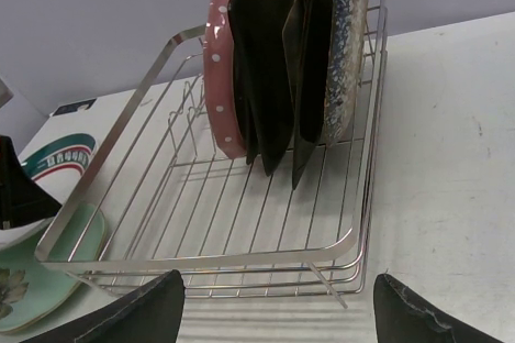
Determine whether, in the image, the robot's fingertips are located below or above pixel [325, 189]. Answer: The robot's fingertips appear below pixel [325, 189] in the image.
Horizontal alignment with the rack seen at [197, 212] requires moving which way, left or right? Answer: Left, as far as I can tell.
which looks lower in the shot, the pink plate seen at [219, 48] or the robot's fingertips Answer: In the shot, the robot's fingertips appear lower than the pink plate seen at [219, 48].
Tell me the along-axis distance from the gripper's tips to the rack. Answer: Still 275 mm.
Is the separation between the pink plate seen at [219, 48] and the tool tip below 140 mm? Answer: Nope.
